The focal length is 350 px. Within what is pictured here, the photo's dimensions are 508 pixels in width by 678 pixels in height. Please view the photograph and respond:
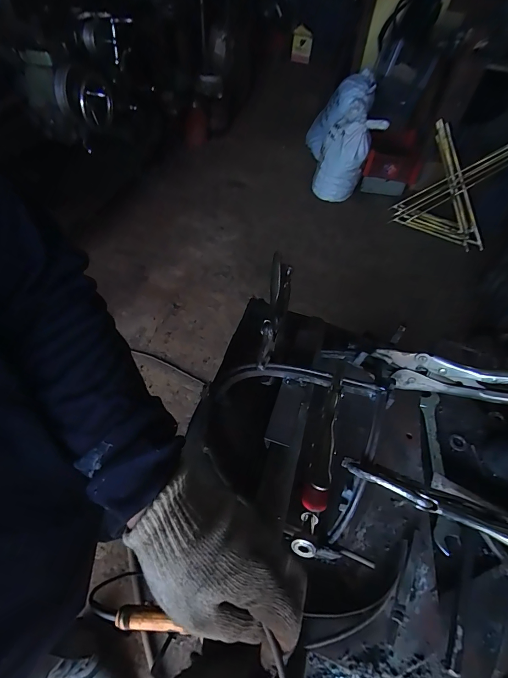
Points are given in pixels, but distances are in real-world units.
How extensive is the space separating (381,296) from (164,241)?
4.238 feet

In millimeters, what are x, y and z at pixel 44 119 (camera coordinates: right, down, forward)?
(-812, -850, 1374)

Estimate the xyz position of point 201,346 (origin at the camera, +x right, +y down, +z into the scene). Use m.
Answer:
(-0.227, 0.032, 1.532)

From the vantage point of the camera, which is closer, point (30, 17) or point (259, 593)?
point (259, 593)

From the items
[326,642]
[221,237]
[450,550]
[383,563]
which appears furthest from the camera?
[221,237]

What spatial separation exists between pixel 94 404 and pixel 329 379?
8.51 inches

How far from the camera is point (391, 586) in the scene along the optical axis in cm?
34.0

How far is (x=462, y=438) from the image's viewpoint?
19.09 inches

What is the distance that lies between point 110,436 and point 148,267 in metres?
1.622

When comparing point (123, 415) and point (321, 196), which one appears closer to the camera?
point (123, 415)

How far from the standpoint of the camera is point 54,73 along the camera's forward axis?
1.257 meters

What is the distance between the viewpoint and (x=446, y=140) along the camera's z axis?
2138 millimetres

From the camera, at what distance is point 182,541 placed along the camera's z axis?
9.32 inches

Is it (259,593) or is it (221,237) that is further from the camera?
(221,237)

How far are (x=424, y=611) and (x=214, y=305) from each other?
1.421 metres

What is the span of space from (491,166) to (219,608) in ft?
8.745

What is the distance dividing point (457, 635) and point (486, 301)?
1955 mm

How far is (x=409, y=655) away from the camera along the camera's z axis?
319mm

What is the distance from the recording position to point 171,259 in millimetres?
1775

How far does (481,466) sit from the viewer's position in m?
0.456

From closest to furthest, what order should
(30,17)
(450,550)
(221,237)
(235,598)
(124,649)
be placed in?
(235,598)
(450,550)
(124,649)
(30,17)
(221,237)

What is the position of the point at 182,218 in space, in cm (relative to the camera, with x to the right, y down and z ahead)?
(-41.7, -69.8, 205.7)

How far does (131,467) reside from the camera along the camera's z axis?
0.799 ft
